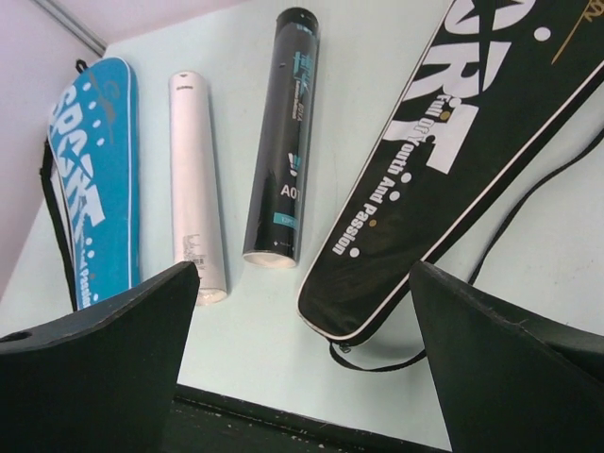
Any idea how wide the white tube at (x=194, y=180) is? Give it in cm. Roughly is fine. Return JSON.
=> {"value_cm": 7}
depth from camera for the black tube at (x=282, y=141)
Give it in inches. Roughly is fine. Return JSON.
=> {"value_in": 19}
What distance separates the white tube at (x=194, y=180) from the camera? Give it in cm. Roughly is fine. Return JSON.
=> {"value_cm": 54}
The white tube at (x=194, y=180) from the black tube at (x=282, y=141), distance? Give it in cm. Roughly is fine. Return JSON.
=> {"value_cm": 15}
